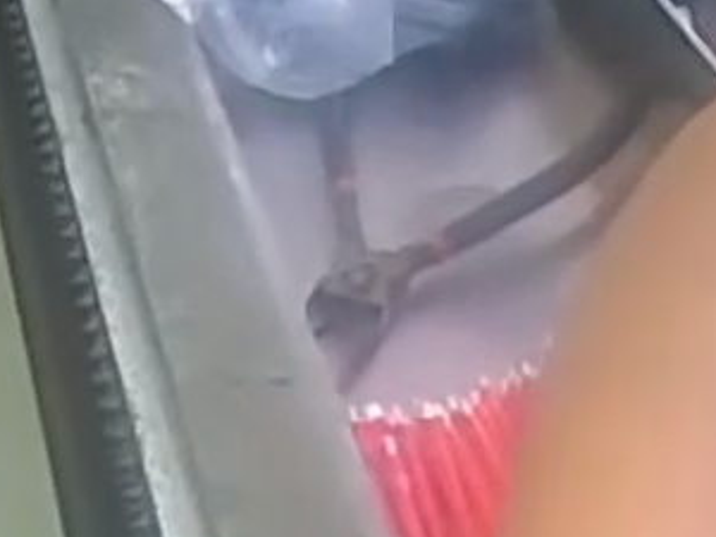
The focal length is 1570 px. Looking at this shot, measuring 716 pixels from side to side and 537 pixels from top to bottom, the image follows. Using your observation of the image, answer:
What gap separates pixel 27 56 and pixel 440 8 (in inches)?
5.77

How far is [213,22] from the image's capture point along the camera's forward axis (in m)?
0.509

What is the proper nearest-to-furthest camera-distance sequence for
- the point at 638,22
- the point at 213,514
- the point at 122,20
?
the point at 213,514
the point at 122,20
the point at 638,22

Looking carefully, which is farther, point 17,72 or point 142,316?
point 17,72

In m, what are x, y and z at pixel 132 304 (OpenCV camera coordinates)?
(-0.058, 0.009, 0.405)

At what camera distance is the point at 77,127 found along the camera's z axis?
0.461m

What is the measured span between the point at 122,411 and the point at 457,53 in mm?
220

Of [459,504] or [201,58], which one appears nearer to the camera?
[459,504]

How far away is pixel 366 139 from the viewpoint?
52.5cm

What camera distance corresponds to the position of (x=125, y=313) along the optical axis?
404 millimetres

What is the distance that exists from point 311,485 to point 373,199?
16.0cm

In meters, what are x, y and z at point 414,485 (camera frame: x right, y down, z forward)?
(0.014, 0.053, 0.390)

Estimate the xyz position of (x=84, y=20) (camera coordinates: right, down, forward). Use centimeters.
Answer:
(-8.6, -7.8, 48.7)

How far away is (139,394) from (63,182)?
0.292ft

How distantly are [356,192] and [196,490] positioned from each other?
16.8 centimetres

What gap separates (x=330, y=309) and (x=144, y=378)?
3.83 inches

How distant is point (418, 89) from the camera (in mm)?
545

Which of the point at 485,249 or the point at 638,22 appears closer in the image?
the point at 485,249

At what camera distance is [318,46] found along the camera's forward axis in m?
0.522

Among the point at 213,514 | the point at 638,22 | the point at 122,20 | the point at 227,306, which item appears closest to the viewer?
the point at 213,514

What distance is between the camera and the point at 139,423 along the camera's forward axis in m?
0.382

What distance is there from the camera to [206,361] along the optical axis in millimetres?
390

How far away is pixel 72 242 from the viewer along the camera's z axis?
436 millimetres
